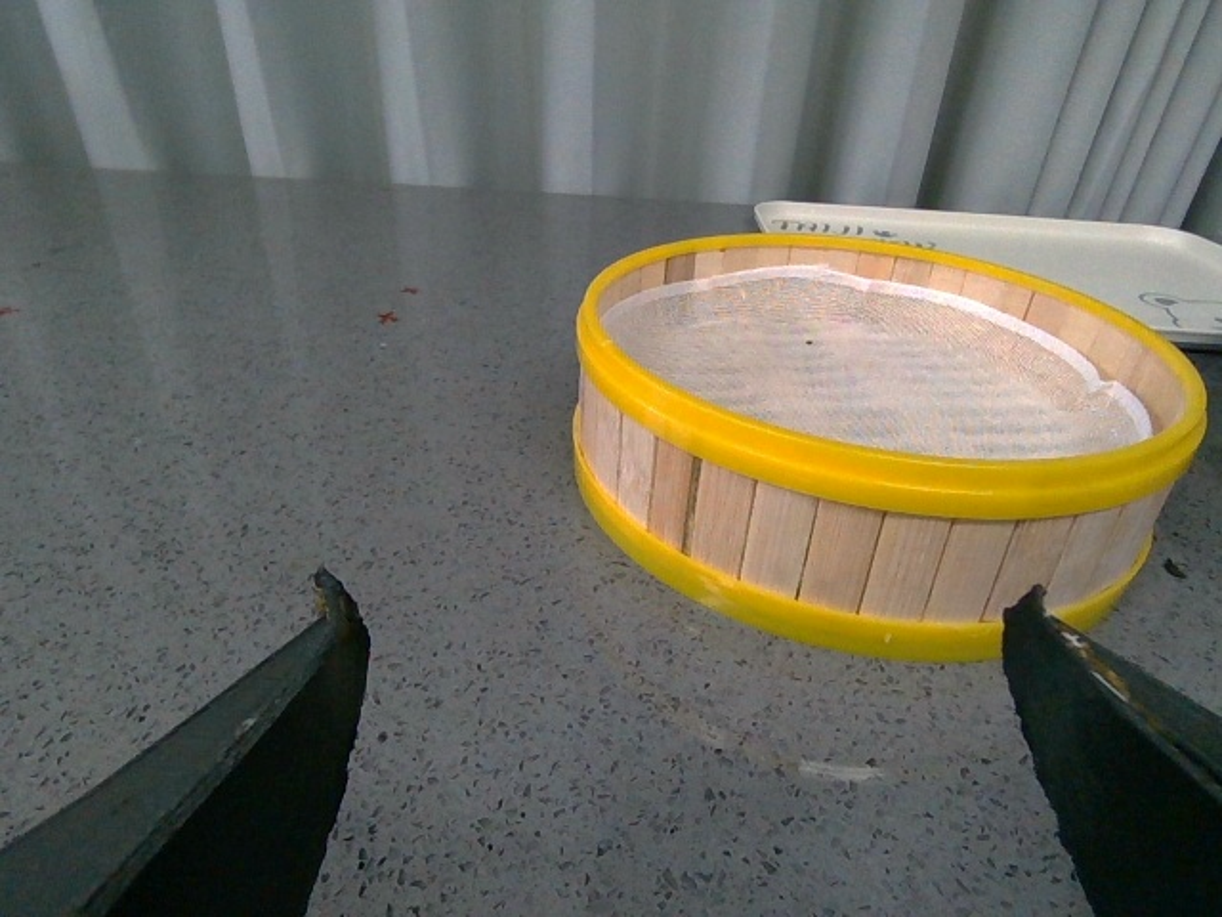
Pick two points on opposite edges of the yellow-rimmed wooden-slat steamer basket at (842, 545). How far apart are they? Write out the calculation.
True size ~ 17.9 cm
Opposite edges: (579, 391), (1161, 503)
Size in pixels = sqrt((1161 - 579)**2 + (503 - 391)**2) = 593 px
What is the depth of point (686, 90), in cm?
68.4
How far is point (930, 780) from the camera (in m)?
0.186
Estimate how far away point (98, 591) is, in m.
0.232
